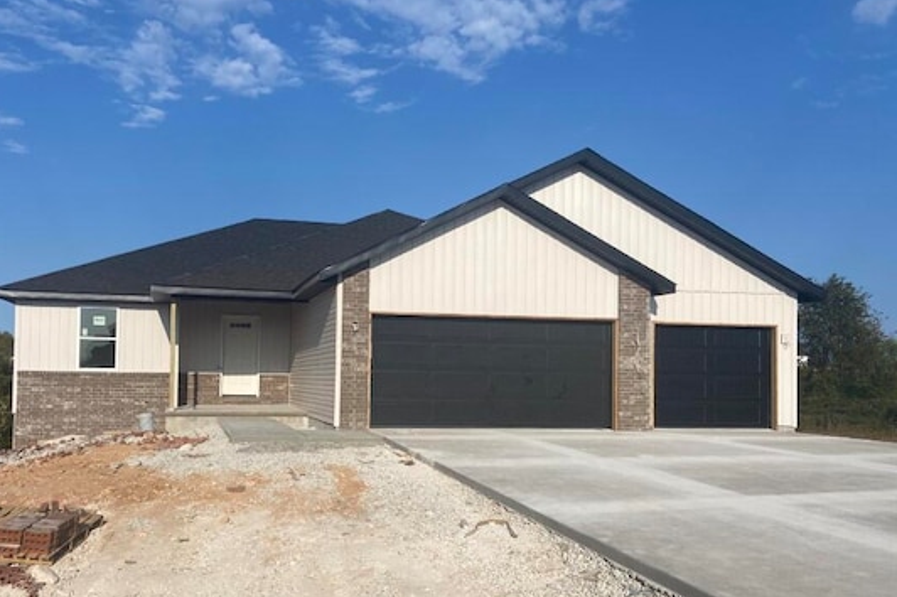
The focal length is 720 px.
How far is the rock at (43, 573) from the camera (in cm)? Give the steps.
Endpoints: (27, 571), (59, 577)
Real span ≈ 25.9 cm
Apparent span = √((59 - 27)² + (577 - 571)²) = 33 px
Depth = focal length · real span / apparent span = 720 · 25.9 / 33 = 565.1 cm
